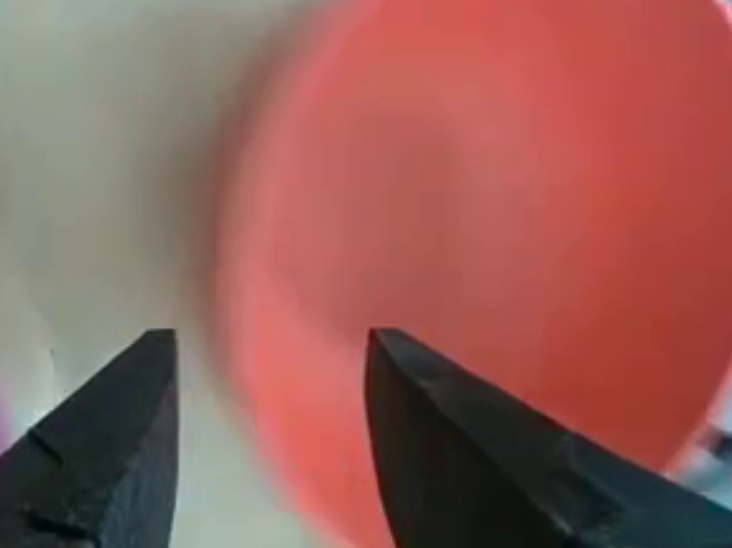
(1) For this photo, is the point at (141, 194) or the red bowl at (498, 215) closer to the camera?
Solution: point at (141, 194)
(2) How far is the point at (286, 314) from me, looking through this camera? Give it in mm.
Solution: 234
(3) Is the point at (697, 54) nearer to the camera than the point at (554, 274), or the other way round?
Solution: point at (697, 54)
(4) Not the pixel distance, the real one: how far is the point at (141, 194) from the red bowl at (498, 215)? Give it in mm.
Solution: 106
